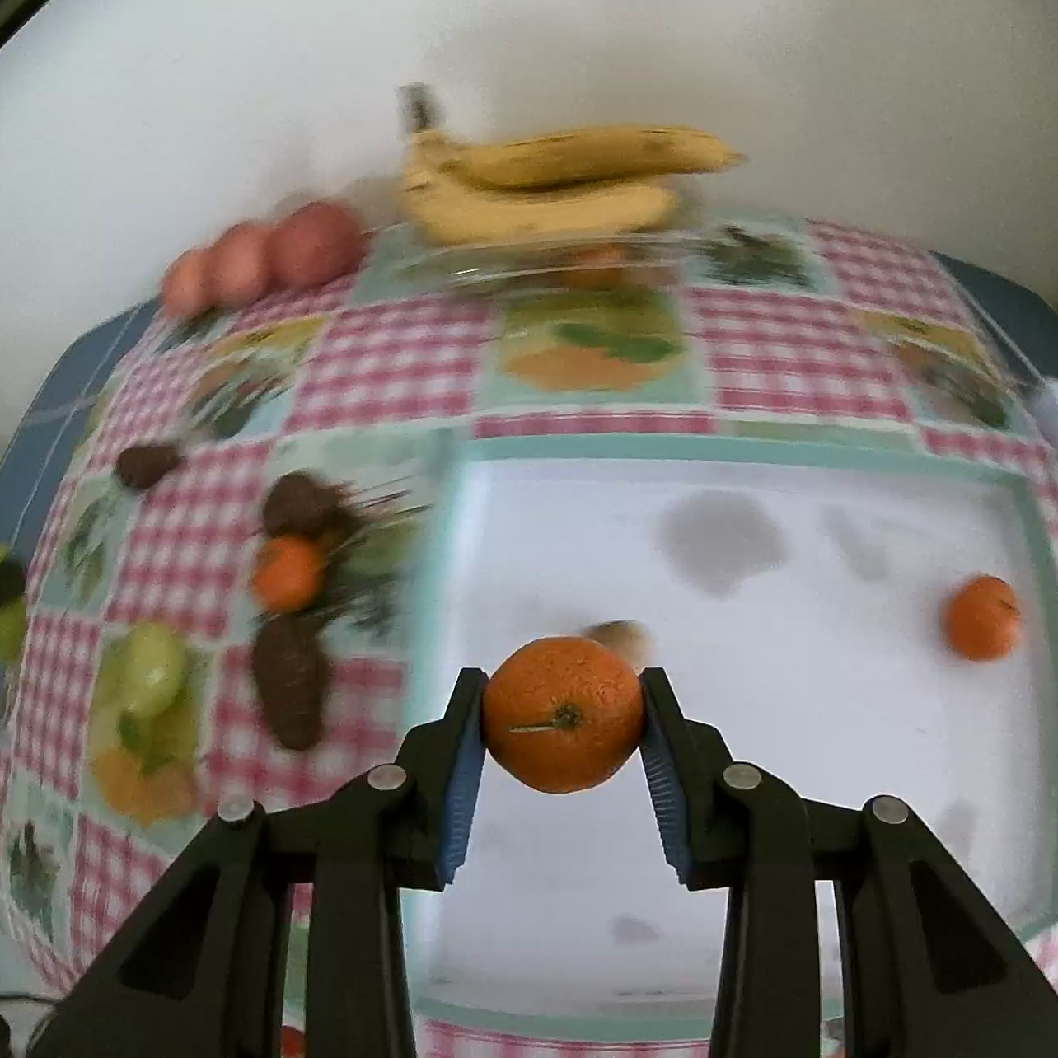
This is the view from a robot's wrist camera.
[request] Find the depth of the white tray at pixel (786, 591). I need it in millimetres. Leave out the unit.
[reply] 199
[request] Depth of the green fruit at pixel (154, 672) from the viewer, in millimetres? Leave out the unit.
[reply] 179
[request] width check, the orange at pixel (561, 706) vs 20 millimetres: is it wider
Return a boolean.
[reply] True
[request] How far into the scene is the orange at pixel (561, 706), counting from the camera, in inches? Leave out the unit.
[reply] 3.9
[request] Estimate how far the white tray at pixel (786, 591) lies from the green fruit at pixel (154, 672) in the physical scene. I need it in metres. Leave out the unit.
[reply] 0.293
